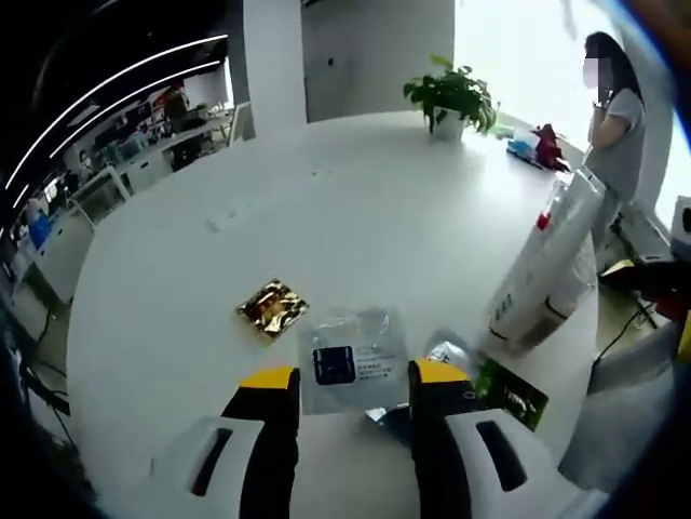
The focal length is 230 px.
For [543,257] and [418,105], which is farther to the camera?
[418,105]

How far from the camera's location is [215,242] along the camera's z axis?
324 millimetres

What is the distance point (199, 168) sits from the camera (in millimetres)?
626

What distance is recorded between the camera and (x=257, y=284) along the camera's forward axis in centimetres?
26.3

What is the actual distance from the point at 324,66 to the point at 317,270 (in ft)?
11.22

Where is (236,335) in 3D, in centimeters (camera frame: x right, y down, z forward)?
(-12.2, 8.2, 21.3)

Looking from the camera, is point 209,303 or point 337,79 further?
point 337,79

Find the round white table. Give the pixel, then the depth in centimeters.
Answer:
[163, 280], 26.8 centimeters

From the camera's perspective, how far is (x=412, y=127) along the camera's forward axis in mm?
879

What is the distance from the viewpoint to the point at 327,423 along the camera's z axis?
0.15 metres

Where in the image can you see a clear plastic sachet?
(350, 355)

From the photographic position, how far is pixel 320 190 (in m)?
0.42

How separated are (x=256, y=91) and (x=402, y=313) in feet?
8.98

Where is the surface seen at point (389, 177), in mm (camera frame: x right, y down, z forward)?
(82, -171, 457)

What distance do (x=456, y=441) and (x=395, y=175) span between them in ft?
1.60

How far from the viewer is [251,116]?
2.03m

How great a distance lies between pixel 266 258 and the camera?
294mm

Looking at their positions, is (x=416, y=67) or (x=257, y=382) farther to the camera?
(x=416, y=67)

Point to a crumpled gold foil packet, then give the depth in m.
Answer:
(271, 308), 0.236 m

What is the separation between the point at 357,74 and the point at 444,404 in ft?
10.55
